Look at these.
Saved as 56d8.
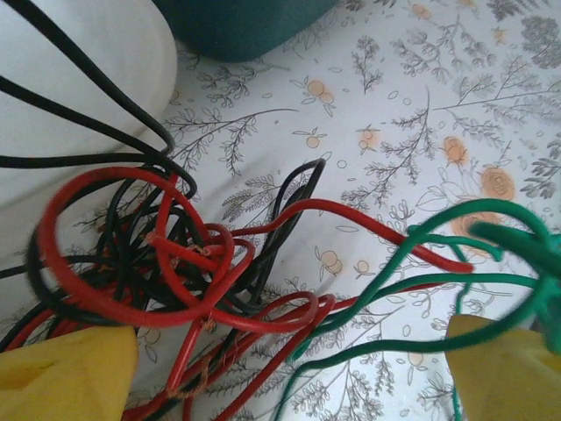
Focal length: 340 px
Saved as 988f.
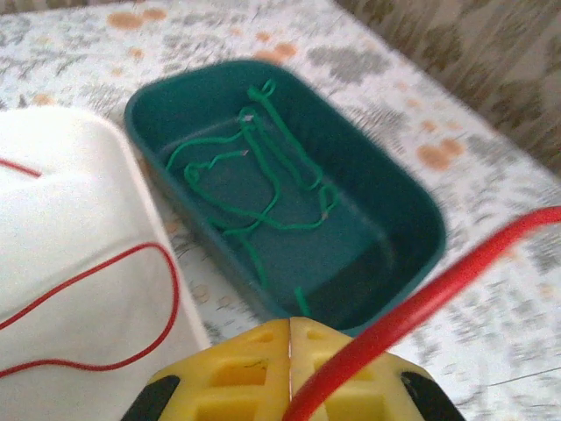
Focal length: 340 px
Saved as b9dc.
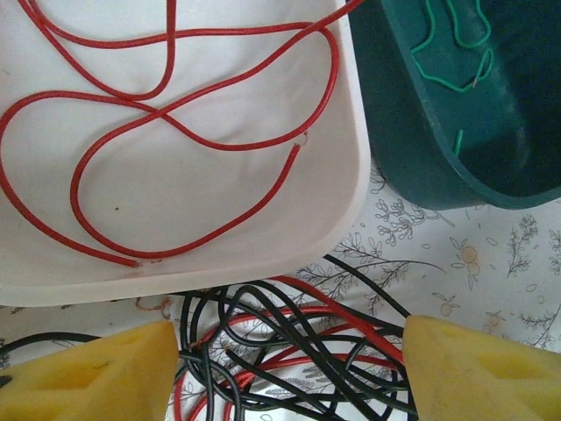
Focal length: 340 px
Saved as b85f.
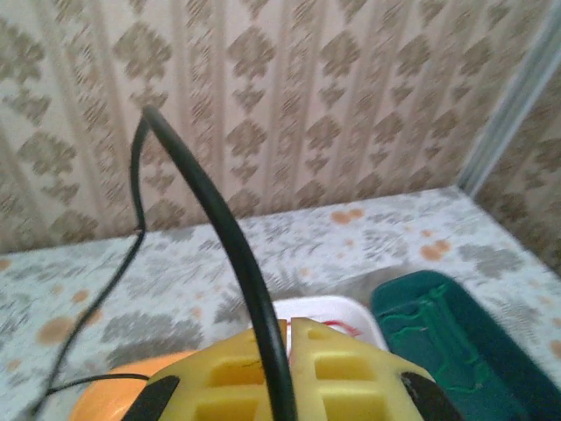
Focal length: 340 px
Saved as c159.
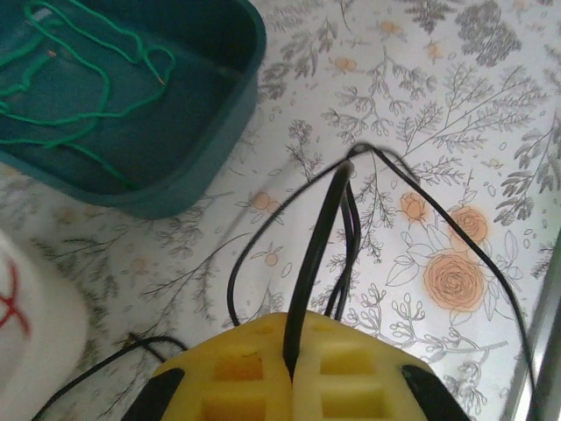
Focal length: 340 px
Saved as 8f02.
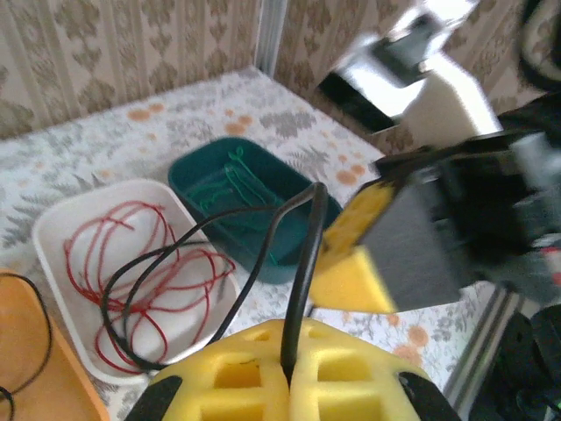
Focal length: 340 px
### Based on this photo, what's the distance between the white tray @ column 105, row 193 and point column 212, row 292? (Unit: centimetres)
18.8

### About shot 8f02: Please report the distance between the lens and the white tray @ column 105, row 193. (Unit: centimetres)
43.8

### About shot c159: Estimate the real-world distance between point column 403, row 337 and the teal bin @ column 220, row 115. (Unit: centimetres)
17.3

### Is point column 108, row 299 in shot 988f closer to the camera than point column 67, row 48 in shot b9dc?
no

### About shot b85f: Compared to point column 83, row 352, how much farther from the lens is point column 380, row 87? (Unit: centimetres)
15.8

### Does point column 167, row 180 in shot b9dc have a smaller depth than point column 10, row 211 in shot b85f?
yes

